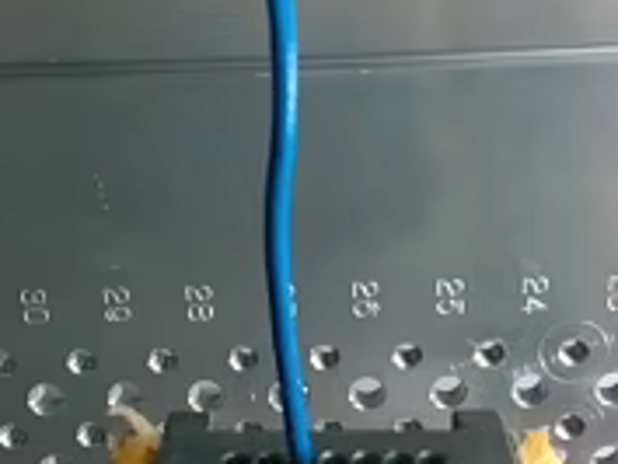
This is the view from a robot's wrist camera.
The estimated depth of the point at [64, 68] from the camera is 23.6 cm.
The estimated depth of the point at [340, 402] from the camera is 25.7 cm.
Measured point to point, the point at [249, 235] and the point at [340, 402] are 4.8 cm apart.
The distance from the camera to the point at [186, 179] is 24.2 cm.
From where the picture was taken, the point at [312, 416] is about 25.8 cm away.
